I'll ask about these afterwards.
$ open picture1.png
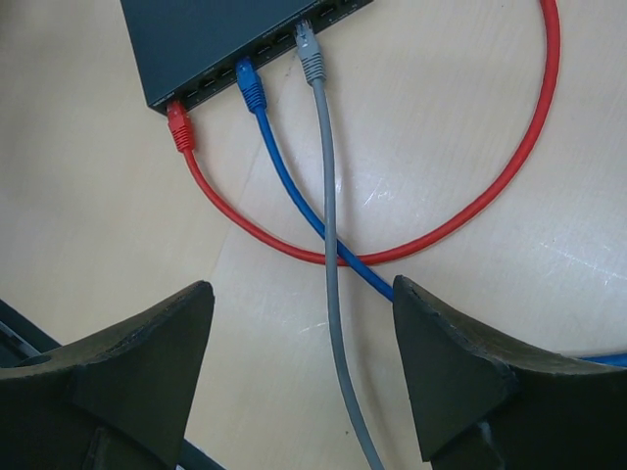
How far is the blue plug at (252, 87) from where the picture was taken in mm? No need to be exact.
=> Looks like 239 millimeters.
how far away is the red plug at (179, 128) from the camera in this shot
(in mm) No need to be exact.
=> The camera is 258 millimeters from the red plug at (179, 128).
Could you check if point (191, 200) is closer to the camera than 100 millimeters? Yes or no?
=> No
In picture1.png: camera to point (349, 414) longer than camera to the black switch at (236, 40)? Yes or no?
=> No
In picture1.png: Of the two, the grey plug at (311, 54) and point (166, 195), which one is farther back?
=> Point (166, 195) lies farther out.
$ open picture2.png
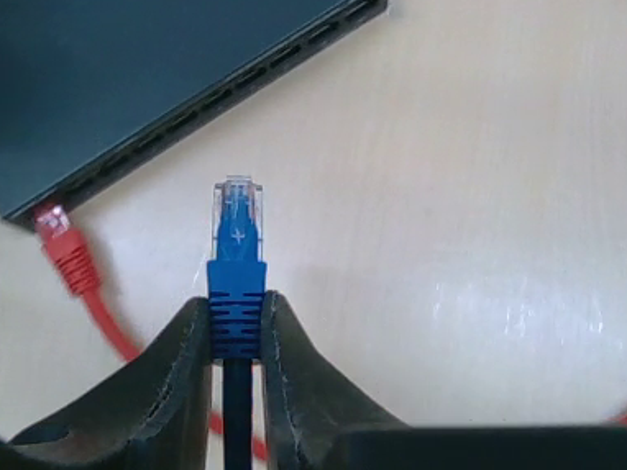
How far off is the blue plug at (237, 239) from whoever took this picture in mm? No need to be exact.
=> About 142 millimeters.
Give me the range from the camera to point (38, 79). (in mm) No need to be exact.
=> Estimated at 220 millimeters.
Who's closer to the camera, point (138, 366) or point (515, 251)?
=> Going with point (138, 366).
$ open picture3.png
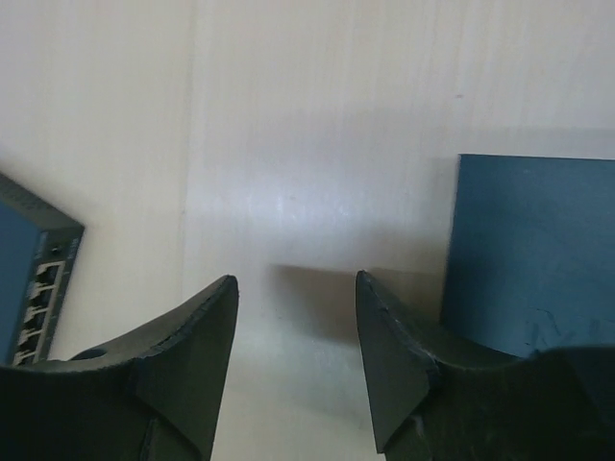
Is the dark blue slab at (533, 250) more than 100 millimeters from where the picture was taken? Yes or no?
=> Yes
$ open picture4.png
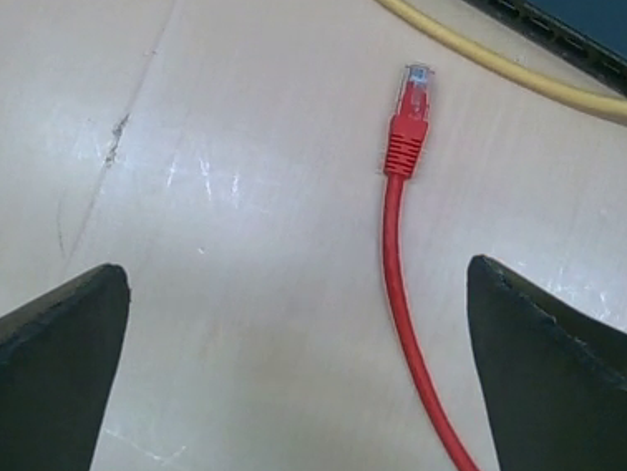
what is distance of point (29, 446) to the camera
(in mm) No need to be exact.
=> I'd estimate 102 millimeters.
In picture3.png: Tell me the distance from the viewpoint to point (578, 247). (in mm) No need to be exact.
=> Close to 124 millimeters.
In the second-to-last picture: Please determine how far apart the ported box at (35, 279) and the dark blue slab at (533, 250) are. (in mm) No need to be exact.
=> I'd say 226 millimeters.
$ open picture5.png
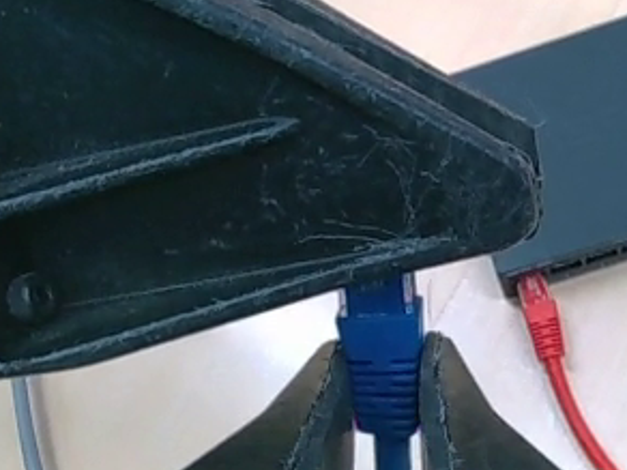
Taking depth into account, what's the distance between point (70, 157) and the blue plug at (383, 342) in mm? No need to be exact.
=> I get 53 millimeters.
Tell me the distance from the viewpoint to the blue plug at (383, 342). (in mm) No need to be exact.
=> I'd say 132 millimeters.
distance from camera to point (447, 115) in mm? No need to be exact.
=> About 116 millimeters.
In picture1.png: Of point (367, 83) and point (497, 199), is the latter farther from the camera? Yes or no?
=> No
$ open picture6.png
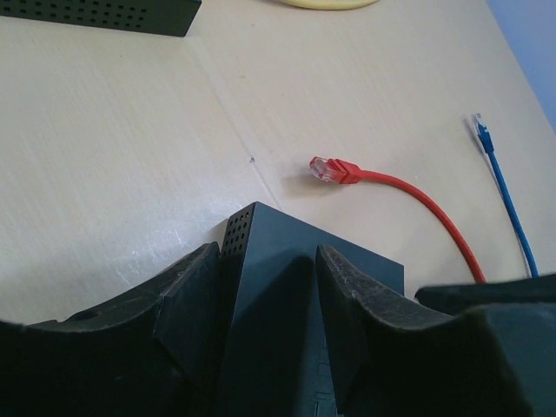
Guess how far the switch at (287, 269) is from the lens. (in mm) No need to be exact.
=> The camera is 142 millimeters from the switch at (287, 269).
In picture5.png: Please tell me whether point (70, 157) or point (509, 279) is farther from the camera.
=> It would be point (509, 279).
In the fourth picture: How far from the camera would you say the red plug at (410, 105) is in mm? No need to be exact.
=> That's 242 millimeters.
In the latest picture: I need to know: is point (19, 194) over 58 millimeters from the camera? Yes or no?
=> Yes
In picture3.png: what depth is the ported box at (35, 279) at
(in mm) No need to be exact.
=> I'd estimate 192 millimeters.
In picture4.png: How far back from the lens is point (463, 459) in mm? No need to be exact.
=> Depth: 234 millimeters.
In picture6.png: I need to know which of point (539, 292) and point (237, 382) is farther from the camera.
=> It's point (539, 292).
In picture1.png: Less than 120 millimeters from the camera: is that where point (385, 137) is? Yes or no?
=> No
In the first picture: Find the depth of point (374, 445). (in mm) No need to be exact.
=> The depth is 210 millimeters.
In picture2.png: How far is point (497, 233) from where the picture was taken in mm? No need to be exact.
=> It's roughly 227 millimeters from the lens.
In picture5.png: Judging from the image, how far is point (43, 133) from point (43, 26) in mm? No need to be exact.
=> Roughly 14 millimeters in a straight line.
